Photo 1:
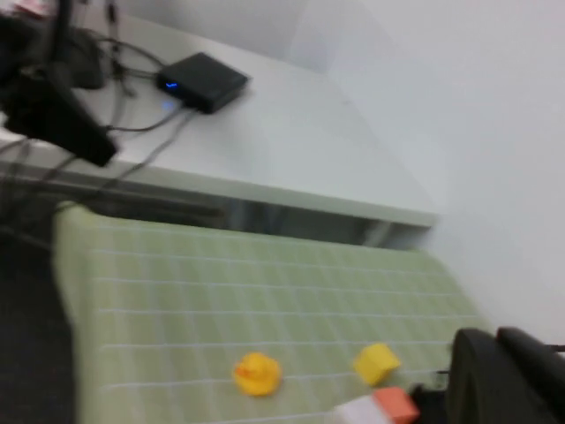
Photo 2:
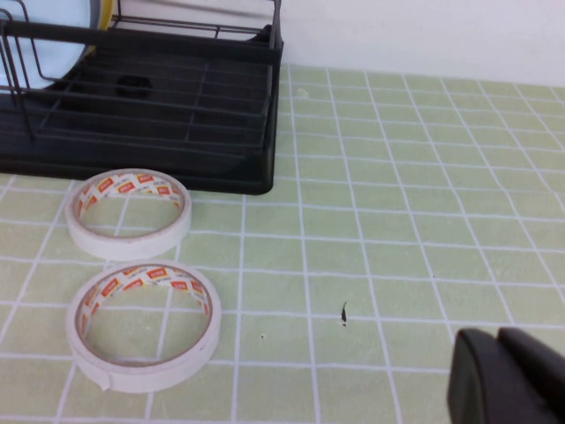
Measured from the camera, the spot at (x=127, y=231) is 41.2 cm away.
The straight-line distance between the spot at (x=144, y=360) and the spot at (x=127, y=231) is 11.9 cm.
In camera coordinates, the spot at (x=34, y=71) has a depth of 50.6 cm.
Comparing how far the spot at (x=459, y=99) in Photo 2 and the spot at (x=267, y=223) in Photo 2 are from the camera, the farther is the spot at (x=459, y=99) in Photo 2.
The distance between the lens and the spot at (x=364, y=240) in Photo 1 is 109.9 cm.
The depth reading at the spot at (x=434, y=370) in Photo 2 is 34.6 cm.
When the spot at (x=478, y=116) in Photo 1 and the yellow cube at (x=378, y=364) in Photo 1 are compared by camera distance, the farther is the spot at (x=478, y=116) in Photo 1.
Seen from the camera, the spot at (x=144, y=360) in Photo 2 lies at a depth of 32.9 cm.
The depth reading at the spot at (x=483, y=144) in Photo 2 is 57.1 cm.
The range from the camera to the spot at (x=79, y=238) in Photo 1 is 67.4 cm.
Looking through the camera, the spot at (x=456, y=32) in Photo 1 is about 103.6 cm away.
